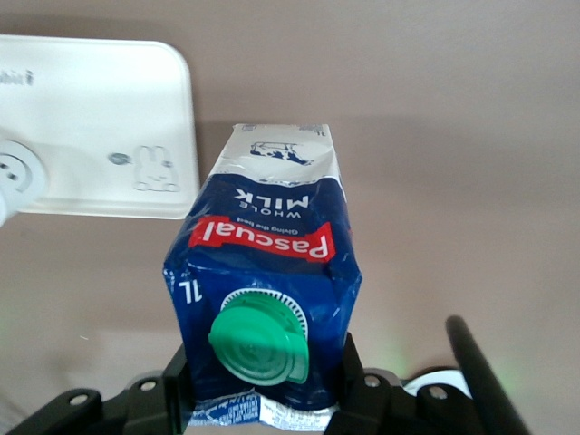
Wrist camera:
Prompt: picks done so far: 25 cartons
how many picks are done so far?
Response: 25 cartons

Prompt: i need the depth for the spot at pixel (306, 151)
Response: 22.8cm

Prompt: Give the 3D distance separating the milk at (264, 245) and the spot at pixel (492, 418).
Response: 8.6cm

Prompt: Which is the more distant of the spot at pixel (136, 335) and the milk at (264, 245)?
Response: the spot at pixel (136, 335)

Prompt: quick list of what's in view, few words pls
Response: milk carton, white tray with rabbit drawing, black gripper

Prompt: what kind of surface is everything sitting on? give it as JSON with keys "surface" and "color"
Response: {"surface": "plain, smooth flat surface", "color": "beige-grey"}

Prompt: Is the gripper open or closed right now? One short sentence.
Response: The gripper is open, with its jaws apart on either side of the carton.

